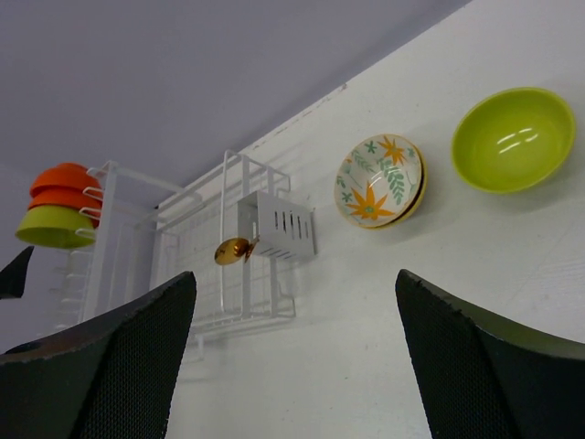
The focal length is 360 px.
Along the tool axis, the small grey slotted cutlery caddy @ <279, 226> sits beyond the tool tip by 251 mm.
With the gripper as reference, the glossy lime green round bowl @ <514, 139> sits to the right.
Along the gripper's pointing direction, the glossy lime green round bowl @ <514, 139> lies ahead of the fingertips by 237 mm.
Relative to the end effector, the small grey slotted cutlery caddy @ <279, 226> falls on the left.
